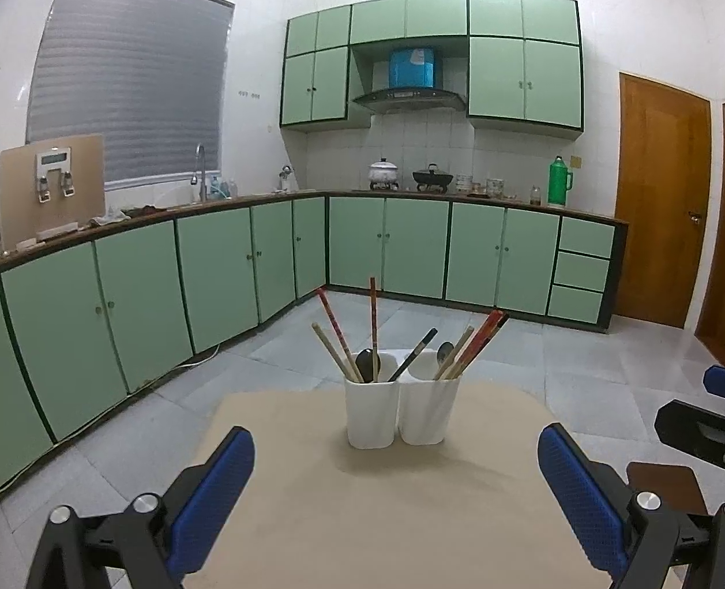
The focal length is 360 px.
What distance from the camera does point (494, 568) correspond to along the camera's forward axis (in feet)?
0.87

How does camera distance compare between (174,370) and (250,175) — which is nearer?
(174,370)

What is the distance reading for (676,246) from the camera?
6.481ft

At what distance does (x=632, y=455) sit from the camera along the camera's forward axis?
3.100ft

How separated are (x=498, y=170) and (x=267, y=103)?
1.93 m

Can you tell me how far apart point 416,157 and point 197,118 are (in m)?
1.73

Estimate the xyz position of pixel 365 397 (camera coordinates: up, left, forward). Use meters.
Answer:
(-0.125, -0.003, 0.418)

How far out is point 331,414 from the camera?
0.54 meters

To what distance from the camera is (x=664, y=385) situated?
135.0 centimetres

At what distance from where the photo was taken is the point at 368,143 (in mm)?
2888

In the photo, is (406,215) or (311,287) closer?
(406,215)

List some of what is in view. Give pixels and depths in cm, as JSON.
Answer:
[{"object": "beige table", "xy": [395, 555], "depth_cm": 29.5}]

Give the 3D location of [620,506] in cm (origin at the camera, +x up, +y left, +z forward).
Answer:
(-5.2, -6.4, 5.9)

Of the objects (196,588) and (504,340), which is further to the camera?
(504,340)

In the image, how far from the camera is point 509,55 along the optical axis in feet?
5.97

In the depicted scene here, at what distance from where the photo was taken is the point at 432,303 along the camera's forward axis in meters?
2.50

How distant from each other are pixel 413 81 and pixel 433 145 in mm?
578

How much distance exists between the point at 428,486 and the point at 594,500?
14.76 inches
